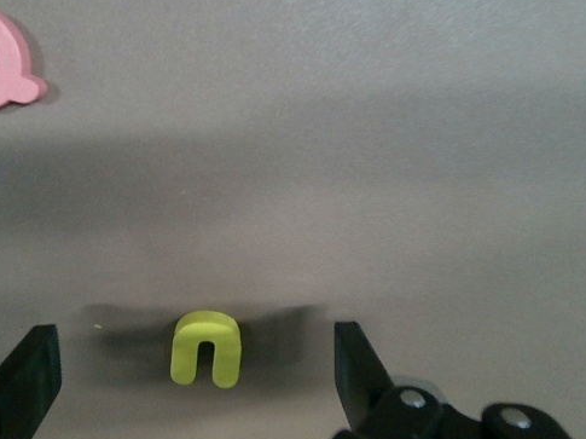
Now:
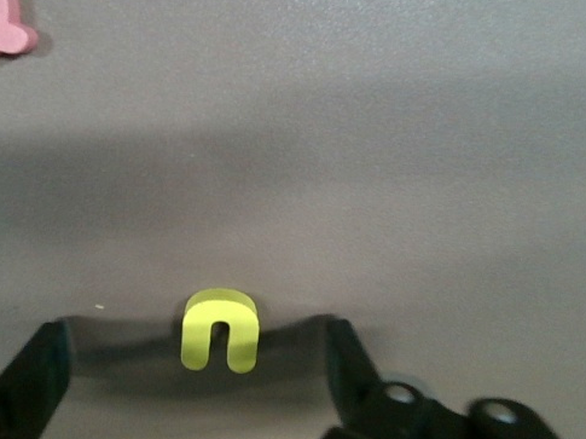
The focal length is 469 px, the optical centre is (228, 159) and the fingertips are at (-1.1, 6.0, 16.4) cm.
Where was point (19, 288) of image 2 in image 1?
[16, 281]
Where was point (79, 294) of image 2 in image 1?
[74, 287]
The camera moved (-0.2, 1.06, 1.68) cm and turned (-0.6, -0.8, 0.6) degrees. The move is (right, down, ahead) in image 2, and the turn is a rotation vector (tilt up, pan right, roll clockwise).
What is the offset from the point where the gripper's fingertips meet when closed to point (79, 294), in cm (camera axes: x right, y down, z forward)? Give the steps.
Match in image 1: (74, 287)
Lens distortion: too large to triangulate
Depth by eye ≈ 14.7 cm
Right of the camera = (x − centre x) × depth ÷ focal length = (79 − 228) × 14.7 ÷ 469 = -4.7 cm
Down from the camera = (y − centre y) × depth ÷ focal length = (294 − 159) × 14.7 ÷ 469 = 4.2 cm
Offset = (right, down, depth) − fingertips = (-4.7, 4.2, 14.7) − (-1.1, 6.0, 16.4) = (-3.6, -1.8, -1.7) cm
Would the fingertips close on that exact spot? no
